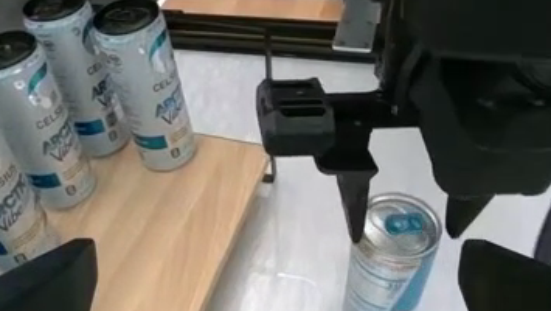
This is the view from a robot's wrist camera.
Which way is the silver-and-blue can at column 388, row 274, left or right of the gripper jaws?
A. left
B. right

B. right

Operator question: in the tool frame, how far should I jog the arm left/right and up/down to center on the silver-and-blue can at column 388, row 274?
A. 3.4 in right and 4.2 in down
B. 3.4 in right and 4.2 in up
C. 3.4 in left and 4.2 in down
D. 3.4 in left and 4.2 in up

A. 3.4 in right and 4.2 in down

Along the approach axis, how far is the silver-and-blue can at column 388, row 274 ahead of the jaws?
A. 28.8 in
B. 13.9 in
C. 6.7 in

C. 6.7 in

